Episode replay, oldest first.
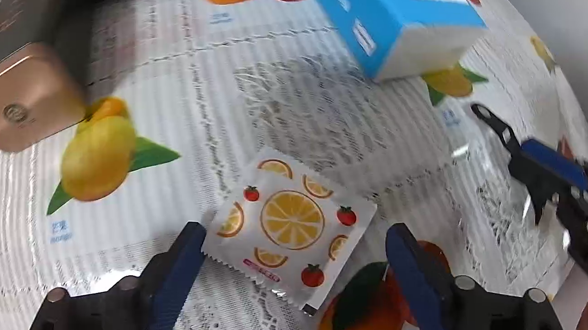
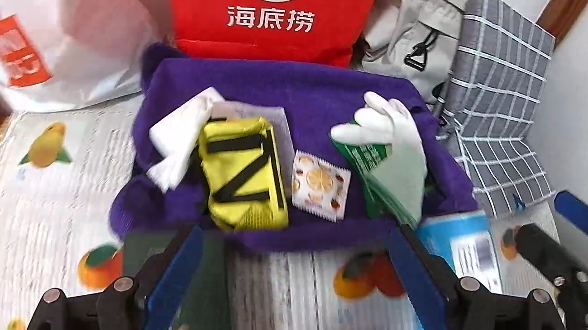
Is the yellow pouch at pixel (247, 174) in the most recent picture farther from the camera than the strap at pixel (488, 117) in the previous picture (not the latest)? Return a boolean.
True
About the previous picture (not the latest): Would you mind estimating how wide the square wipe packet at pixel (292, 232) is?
Approximately 6.4 cm
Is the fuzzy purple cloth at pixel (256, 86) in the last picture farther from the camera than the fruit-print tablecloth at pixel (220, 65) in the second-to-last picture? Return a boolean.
True
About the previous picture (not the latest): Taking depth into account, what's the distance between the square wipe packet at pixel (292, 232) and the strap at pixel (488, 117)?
Approximately 13.9 cm
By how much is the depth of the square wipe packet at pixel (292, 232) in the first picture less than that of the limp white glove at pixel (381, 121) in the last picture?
15.5 cm
